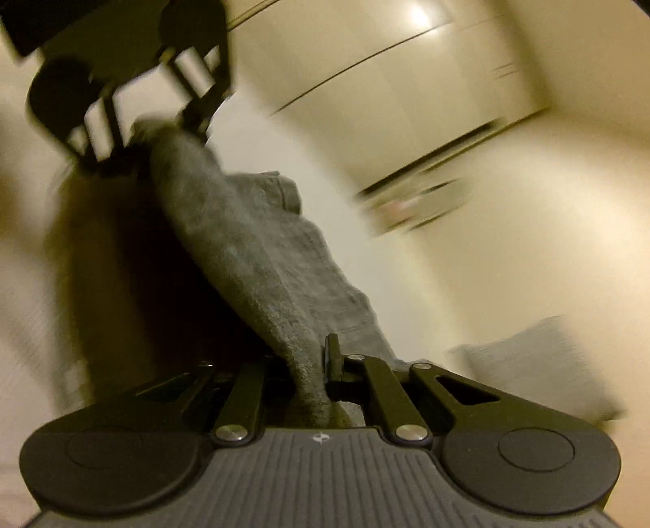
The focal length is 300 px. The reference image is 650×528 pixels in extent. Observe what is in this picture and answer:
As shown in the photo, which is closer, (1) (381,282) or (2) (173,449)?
(2) (173,449)

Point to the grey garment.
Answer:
[260, 260]

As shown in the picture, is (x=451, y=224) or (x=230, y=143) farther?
(x=451, y=224)

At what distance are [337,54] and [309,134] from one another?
2.236 feet

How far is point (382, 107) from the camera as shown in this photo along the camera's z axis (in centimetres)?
201.0

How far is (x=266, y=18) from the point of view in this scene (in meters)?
1.627

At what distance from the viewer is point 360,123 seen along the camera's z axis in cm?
207.8

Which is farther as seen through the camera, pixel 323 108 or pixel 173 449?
pixel 323 108

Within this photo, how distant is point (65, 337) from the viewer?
12.0cm

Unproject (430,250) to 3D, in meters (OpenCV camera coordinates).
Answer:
(0.602, -0.140, 1.565)

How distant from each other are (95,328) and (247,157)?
1.284ft

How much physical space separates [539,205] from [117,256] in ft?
5.836

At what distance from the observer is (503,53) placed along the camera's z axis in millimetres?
1650

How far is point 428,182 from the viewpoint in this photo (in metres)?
2.119

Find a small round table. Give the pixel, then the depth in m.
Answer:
(418, 202), 1.939 m

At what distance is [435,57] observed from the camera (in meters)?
1.764

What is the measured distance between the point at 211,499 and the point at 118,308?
137mm

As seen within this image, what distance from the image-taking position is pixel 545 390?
22.91 inches

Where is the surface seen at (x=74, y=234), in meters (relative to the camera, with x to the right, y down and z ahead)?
(-0.153, -0.027, 0.143)
